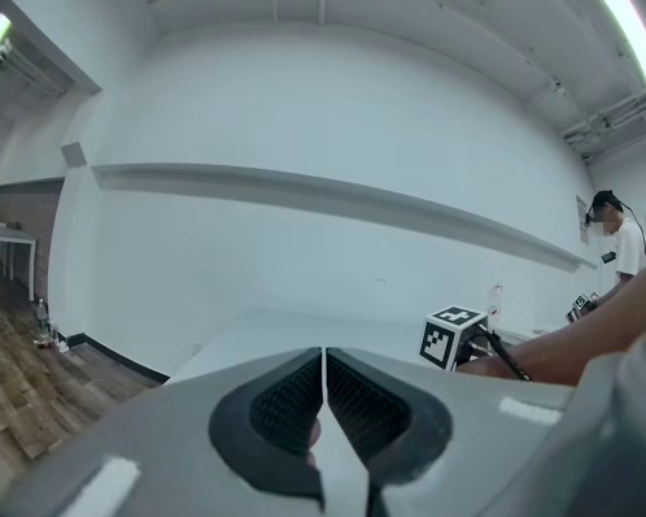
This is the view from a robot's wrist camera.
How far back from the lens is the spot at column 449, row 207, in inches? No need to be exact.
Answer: 40 in.
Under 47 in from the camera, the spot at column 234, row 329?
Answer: Yes.
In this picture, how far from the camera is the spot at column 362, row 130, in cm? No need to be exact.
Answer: 98 cm.
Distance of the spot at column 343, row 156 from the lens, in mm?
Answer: 972 mm.
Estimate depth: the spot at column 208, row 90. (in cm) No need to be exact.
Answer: 90 cm.
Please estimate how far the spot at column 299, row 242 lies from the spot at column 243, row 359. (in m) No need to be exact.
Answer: 0.72 m.
